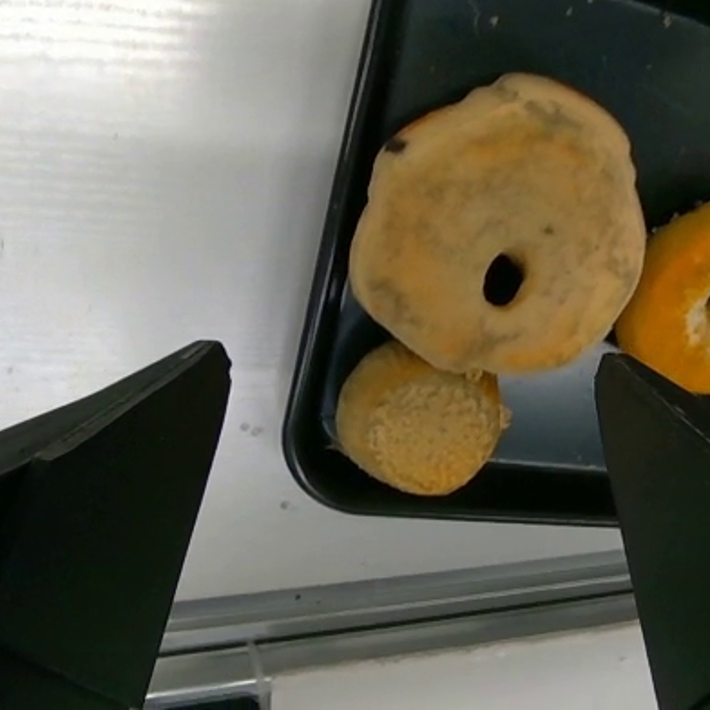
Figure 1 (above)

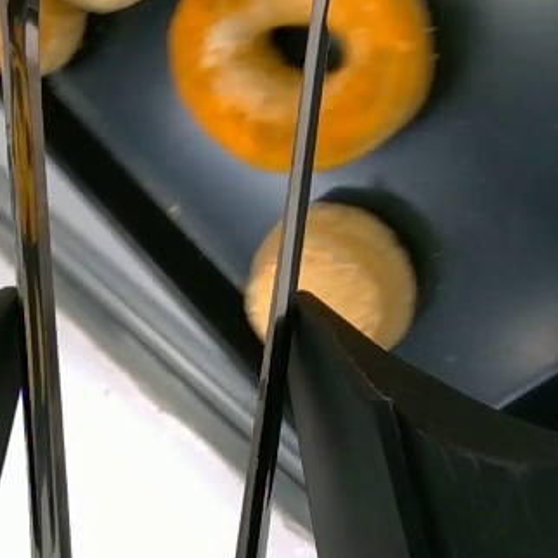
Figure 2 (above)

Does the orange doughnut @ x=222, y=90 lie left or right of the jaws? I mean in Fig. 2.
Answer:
right
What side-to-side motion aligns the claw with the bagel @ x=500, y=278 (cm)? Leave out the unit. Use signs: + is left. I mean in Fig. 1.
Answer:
-2.9
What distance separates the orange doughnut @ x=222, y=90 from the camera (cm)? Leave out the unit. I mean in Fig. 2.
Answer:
25.3
